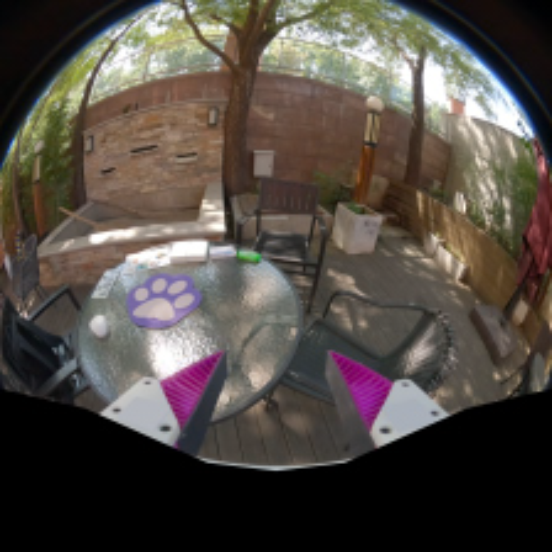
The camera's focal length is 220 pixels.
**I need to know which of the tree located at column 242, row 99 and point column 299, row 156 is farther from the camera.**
point column 299, row 156

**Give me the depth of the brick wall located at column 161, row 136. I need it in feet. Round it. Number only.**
8

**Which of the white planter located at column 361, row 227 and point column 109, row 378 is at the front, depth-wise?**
point column 109, row 378

